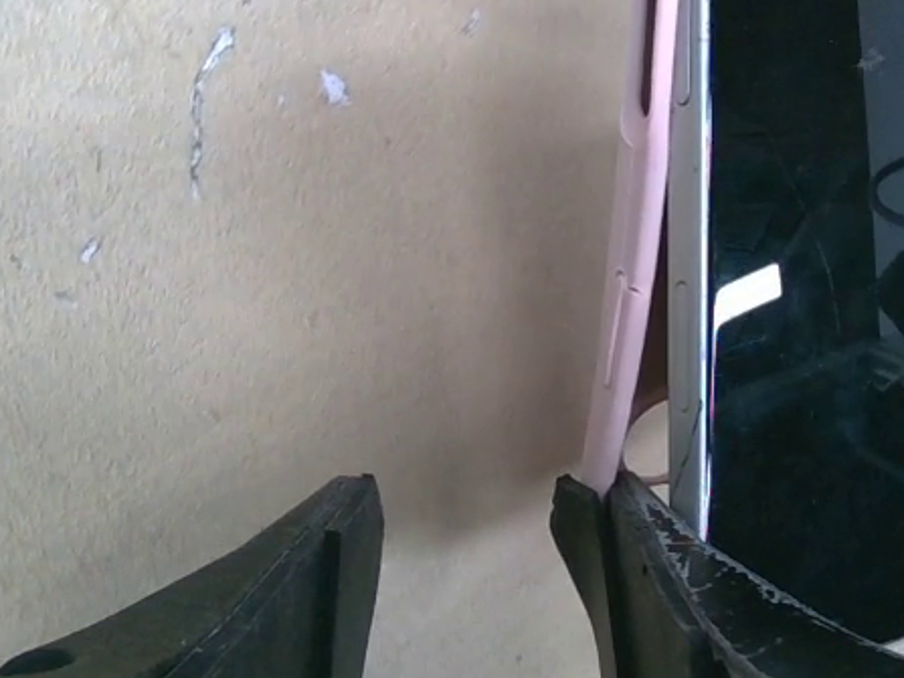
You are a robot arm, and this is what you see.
[request] distance gripper fingertips→the pink phone case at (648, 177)? Spell it out.
[reply] Six centimetres
